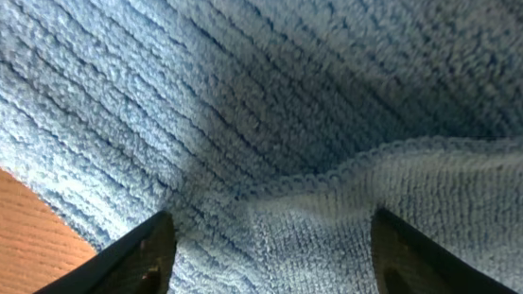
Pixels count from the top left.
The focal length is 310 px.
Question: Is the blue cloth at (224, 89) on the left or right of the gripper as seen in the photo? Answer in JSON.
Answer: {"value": "left"}

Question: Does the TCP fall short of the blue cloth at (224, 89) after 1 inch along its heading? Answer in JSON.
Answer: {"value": false}

